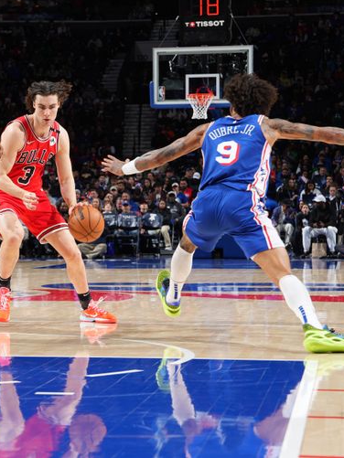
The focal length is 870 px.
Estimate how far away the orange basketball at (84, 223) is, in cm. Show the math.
Edges: (86, 203), (86, 243)
Physical size ~ 32.4 cm
Size in the image = 243 - 203 = 40 px
Depth = focal length * physical size / size in the image = 870 * 32.4 / 40 = 704.7 cm
